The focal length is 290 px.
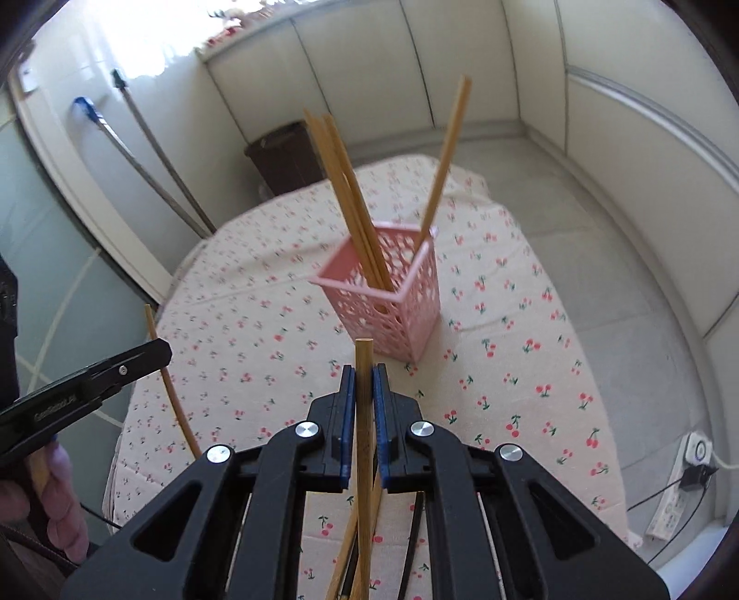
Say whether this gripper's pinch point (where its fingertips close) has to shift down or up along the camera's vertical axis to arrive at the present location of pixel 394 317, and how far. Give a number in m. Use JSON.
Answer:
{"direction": "up", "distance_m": 0.028}

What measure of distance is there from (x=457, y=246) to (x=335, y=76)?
3.232ft

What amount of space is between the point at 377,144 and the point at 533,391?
1.182 metres

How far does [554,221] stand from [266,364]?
0.785m

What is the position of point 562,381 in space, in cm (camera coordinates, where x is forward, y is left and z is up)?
(19.9, -17.3, -6.7)

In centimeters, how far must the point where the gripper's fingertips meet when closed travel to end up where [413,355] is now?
12.1

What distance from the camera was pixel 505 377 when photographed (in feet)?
0.727

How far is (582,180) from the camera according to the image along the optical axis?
2.206 ft

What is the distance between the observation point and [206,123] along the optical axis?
2.559 feet

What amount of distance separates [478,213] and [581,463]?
1.078ft

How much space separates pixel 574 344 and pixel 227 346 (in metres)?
0.402

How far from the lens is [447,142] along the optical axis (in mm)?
165

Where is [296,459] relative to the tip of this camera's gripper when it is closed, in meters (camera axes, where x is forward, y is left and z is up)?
(-0.065, 0.018, -0.003)

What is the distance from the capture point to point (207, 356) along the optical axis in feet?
1.132

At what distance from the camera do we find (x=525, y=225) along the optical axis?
66.5 centimetres

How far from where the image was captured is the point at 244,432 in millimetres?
261

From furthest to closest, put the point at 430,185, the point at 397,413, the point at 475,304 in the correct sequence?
the point at 430,185 → the point at 475,304 → the point at 397,413

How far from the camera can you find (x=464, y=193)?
383 millimetres

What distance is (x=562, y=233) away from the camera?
0.611m

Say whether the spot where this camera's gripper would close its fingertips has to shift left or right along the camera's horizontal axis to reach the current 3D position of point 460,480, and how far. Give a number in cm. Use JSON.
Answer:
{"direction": "right", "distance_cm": 2.1}

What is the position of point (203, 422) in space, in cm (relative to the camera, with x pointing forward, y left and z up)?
(28.1, 19.2, -14.0)

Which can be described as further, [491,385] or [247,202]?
[247,202]

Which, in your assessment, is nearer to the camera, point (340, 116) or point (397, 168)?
point (397, 168)

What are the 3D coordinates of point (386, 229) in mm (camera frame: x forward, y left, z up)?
(234, -18, 64)

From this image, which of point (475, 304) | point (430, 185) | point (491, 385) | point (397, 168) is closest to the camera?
point (491, 385)

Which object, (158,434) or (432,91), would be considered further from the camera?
(432,91)

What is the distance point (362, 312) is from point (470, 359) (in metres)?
0.109
